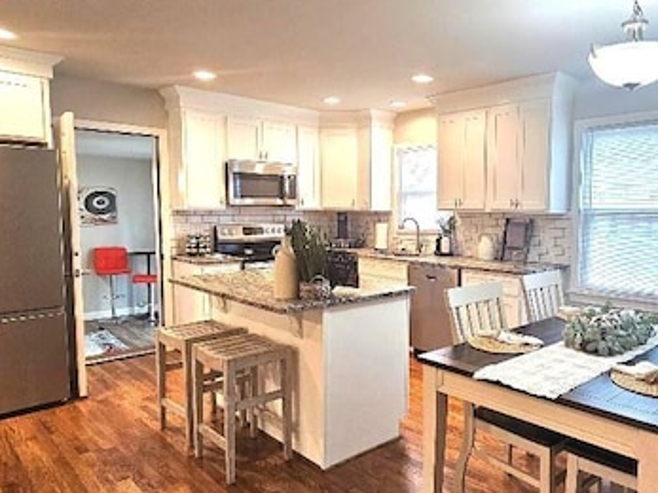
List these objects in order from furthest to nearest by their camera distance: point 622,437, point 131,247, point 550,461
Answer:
point 131,247, point 550,461, point 622,437

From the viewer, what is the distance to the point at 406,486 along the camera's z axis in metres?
2.65

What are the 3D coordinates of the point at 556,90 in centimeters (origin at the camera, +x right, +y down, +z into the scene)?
(182, -125, 388)

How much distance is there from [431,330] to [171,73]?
119 inches

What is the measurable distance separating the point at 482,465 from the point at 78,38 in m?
3.53

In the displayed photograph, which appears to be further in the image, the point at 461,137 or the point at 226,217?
the point at 226,217

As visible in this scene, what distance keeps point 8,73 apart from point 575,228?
13.9 feet

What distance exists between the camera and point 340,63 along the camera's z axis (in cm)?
387

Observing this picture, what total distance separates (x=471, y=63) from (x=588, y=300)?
2139mm

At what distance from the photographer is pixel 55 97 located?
4.74 m

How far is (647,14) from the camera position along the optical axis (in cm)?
255

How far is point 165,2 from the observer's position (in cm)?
293

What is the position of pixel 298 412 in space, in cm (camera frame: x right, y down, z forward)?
(-13, 94, 307)

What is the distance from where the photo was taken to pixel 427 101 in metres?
5.09

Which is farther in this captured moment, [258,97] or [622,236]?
[258,97]

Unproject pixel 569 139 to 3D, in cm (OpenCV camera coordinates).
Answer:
(202, -90, 404)

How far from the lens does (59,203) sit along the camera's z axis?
4.06 meters

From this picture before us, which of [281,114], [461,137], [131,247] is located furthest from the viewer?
[131,247]

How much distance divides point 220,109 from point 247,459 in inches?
131

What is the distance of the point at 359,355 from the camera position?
2.99 meters

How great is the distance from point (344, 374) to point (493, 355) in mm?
1014

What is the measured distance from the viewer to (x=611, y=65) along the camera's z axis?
1.97 metres

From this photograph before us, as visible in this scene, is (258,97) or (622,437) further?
(258,97)
